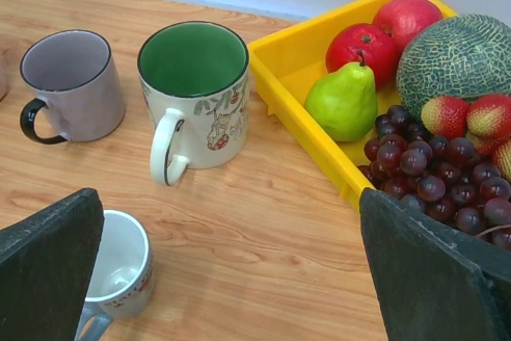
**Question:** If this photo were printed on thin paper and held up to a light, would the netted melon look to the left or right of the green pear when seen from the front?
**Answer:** right

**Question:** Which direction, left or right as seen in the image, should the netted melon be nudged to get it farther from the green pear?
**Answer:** right

